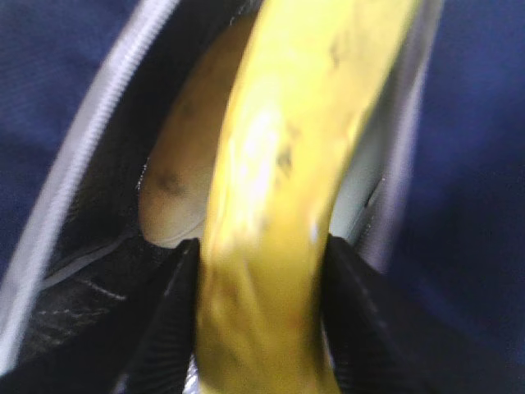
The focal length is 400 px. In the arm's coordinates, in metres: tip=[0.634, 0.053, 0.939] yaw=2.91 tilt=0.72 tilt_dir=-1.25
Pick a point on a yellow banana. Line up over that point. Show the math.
Yellow banana: at (279, 198)
Going straight down, the gripper lands at: (260, 266)
Gap right in the image ≈ 0.017 m
Gap up in the image ≈ 0.016 m
Image right, in the arm's axes = (cos(yaw), sin(yaw)) = (cos(2.91), sin(2.91)) = (-0.973, 0.230)
Image up, in the arm's axes = (-sin(yaw), cos(yaw)) = (-0.230, -0.973)
Move = gap right * image right + gap up * image up = 0.017 * (-0.973, 0.230) + 0.016 * (-0.230, -0.973) = (-0.020, -0.012) m
Target = tip + move = (0.634, 0.053) + (-0.020, -0.012) = (0.614, 0.041) m
Distance to move = sqrt((-0.020)^2 + (-0.012)^2) = 0.023 m
Lined up to begin with (within 0.02 m)? 0.023 >= 0.02, so no
